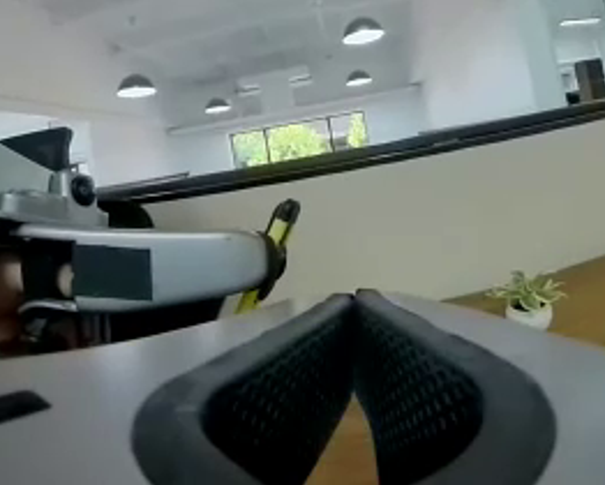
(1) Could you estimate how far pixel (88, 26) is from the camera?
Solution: It's about 4265 mm away.
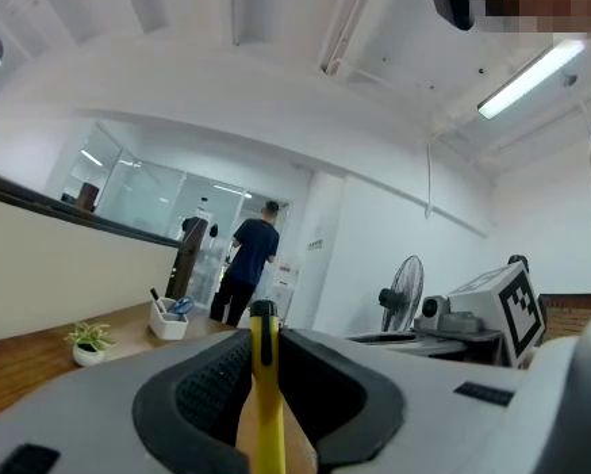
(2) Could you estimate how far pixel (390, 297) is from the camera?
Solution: It's about 1590 mm away.
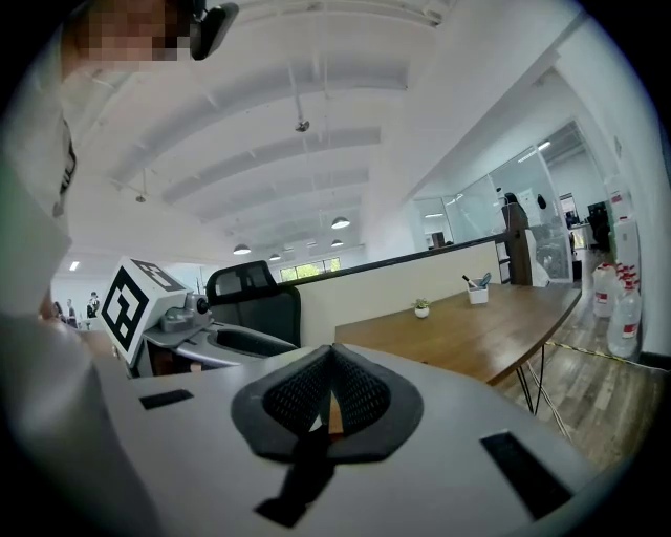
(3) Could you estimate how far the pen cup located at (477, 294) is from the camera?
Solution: It's about 568 mm away.
